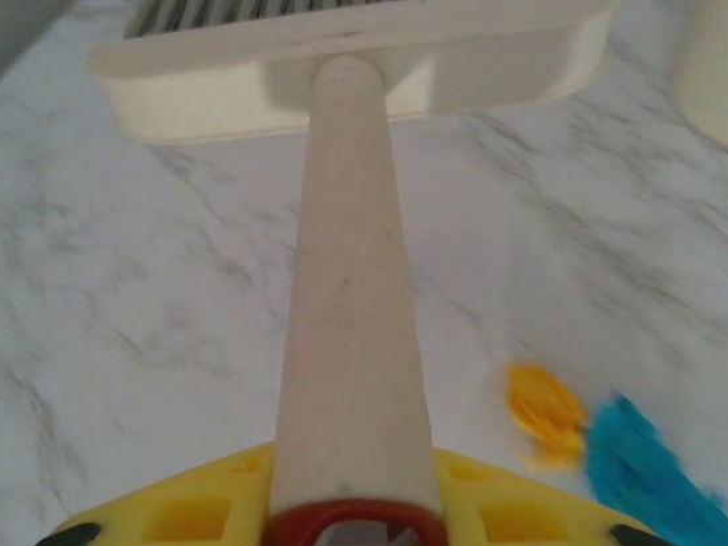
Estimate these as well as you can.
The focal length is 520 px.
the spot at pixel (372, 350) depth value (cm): 8.1
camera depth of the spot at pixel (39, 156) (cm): 36.3
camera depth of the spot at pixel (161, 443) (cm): 26.4
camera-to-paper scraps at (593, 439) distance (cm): 22.7
